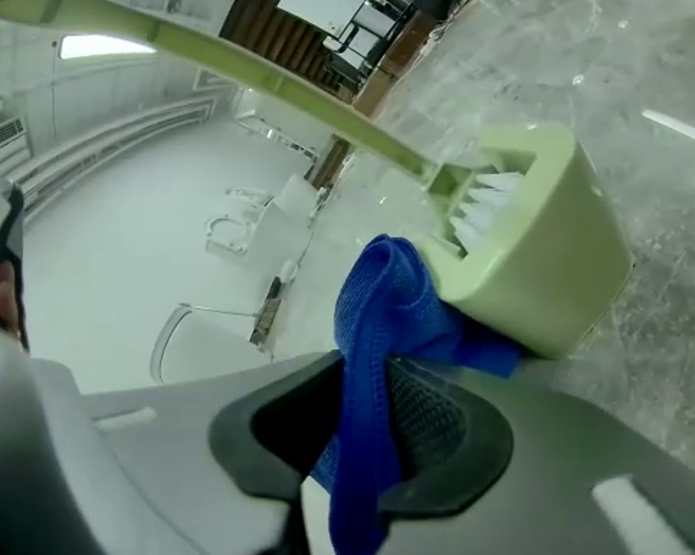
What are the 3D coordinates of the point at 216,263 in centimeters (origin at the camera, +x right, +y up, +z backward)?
(-123.0, 10.1, -189.8)

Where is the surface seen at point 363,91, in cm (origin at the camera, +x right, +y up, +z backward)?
(16.2, 233.7, -214.0)

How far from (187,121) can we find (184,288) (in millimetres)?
2785

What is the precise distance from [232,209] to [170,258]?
96.1 cm

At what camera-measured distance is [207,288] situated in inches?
68.53

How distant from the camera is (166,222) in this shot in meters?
1.776

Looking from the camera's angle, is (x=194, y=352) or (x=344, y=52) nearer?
(x=194, y=352)

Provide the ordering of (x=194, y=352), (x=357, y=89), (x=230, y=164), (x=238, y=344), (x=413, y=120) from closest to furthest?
1. (x=413, y=120)
2. (x=194, y=352)
3. (x=238, y=344)
4. (x=230, y=164)
5. (x=357, y=89)

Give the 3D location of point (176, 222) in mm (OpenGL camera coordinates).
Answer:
(-1727, 497, -1844)

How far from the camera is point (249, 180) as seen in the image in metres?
2.755

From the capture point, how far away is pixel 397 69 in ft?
6.183

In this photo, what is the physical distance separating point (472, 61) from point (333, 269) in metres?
0.733

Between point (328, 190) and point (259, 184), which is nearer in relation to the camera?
point (328, 190)

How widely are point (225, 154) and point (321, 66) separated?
9.008 ft

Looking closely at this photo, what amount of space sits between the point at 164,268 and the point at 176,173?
54.05 inches

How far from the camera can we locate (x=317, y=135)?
13.747ft

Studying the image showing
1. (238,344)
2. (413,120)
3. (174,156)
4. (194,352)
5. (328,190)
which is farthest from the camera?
(174,156)

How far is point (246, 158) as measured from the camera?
2.986 m

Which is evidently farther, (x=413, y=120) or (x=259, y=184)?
(x=259, y=184)

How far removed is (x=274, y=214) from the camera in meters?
1.445

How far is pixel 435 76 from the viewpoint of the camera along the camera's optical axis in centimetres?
57.2

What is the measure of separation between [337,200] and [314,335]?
899 mm

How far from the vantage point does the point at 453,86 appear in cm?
40.0
